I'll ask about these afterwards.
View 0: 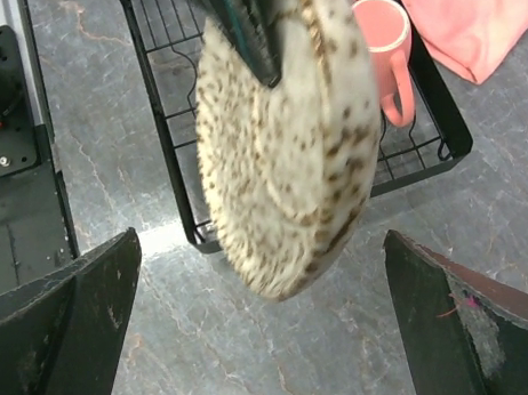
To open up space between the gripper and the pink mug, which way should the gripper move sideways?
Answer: Left.
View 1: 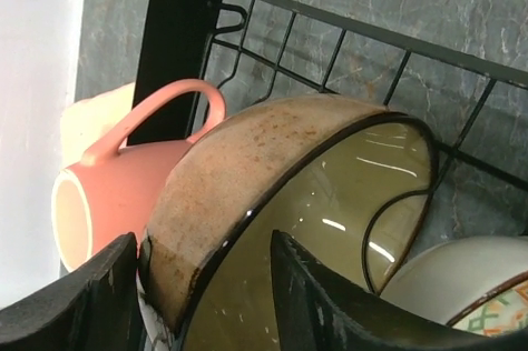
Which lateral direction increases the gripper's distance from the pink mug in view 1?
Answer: Right.
